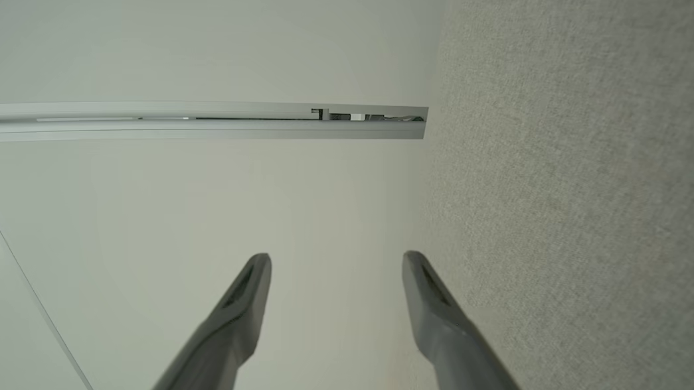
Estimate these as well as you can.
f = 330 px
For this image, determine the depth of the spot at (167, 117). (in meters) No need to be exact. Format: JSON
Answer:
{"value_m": 0.62}
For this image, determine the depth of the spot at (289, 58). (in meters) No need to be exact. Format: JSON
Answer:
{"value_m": 0.61}
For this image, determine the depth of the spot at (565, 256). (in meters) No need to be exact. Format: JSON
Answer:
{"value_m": 0.16}
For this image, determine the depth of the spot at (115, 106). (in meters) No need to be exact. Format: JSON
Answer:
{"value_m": 0.59}
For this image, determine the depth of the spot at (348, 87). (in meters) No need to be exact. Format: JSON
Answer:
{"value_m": 0.64}
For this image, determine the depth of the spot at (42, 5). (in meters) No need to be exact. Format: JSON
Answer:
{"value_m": 0.51}
